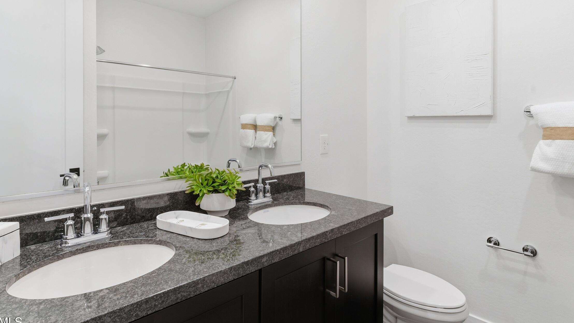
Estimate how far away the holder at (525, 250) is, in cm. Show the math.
Opposite edges: (487, 240), (537, 252)
Actual size ~ 28.6 cm
Size in pixels = sqrt((537 - 487)**2 + (252 - 240)**2) = 51 px
Focal length ~ 310 px
Distance = focal length * actual size / size in pixels = 310 * 28.6 / 51 = 173.8 cm
